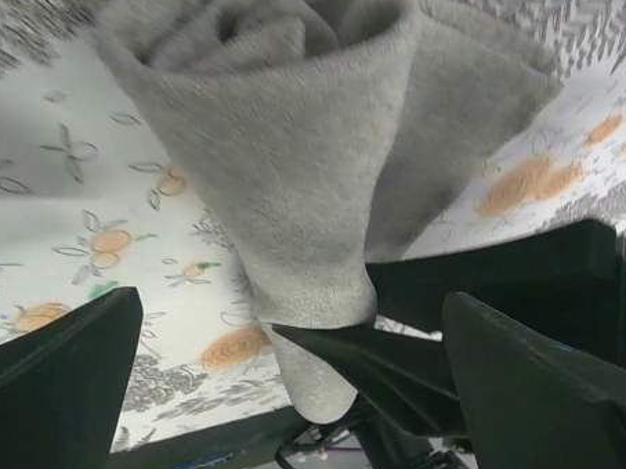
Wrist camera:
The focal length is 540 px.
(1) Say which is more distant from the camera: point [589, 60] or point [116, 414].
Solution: Point [589, 60].
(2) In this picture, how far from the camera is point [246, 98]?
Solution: 11.5 centimeters.
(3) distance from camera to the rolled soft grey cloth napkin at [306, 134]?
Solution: 12.5 centimeters.
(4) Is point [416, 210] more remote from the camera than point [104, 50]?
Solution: Yes.
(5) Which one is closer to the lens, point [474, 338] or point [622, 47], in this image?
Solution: Point [474, 338].
